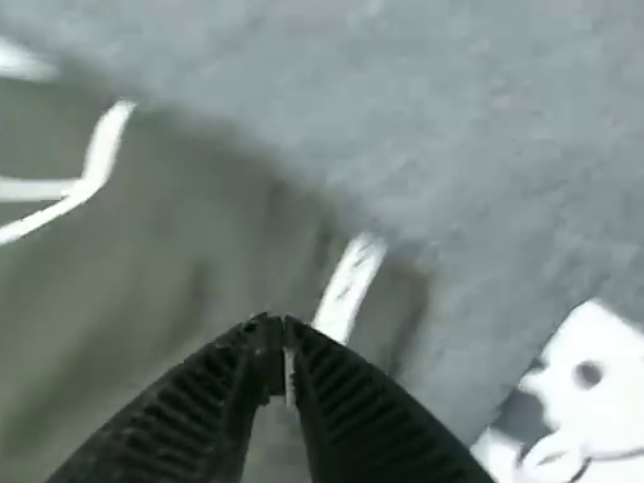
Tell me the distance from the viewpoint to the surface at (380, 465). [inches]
About 3.5 in.
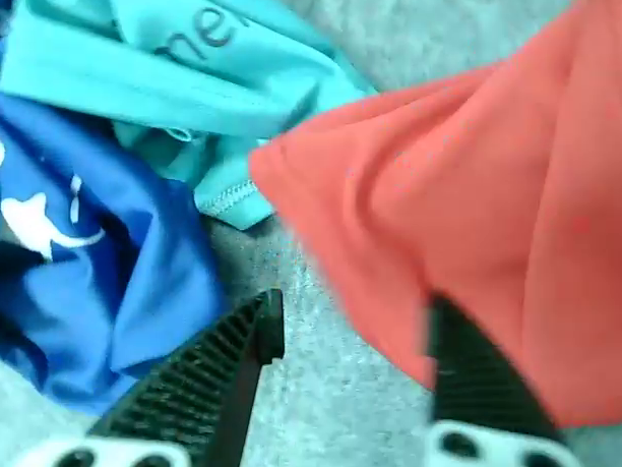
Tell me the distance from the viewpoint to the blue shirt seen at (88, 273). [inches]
About 7.0 in.
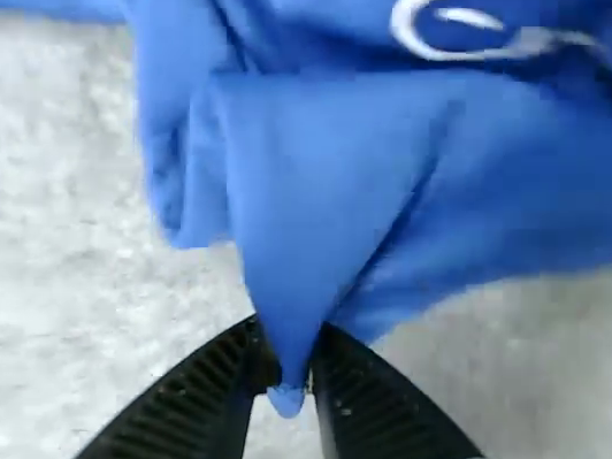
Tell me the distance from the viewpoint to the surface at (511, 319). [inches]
About 6.8 in.
